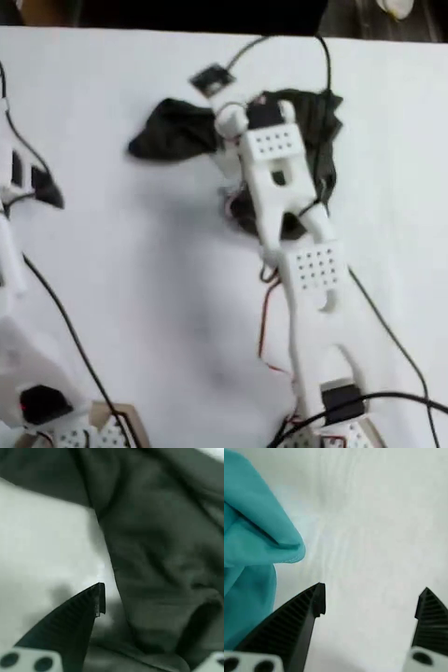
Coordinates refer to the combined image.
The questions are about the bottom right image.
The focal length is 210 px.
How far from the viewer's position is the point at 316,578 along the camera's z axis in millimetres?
201

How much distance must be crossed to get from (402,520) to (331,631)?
0.136m

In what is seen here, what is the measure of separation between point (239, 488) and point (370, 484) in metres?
0.094

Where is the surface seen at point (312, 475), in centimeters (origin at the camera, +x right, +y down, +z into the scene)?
(-1.8, -6.5, 16.2)

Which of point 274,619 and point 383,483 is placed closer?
point 274,619

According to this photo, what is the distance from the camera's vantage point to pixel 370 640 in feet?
0.774

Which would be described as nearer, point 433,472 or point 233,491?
point 233,491

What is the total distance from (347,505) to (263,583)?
0.092 meters

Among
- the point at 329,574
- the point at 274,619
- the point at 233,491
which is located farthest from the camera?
the point at 329,574

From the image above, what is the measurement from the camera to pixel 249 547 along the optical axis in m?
0.135

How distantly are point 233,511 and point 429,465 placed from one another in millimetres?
145

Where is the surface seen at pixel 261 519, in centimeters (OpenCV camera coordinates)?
(-5.0, -2.7, 14.0)

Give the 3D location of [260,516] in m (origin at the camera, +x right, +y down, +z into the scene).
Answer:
(-0.050, -0.029, 0.140)

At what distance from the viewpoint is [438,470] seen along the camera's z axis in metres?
0.161

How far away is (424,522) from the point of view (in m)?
0.179

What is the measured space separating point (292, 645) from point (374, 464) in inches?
5.42

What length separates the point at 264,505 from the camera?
142 millimetres

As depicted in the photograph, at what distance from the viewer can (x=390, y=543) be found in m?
0.186

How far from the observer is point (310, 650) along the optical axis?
0.241m

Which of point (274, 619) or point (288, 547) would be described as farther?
point (288, 547)

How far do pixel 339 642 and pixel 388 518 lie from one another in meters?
0.147

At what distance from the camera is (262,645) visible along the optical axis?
0.274 ft

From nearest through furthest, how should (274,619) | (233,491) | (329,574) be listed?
(274,619) → (233,491) → (329,574)
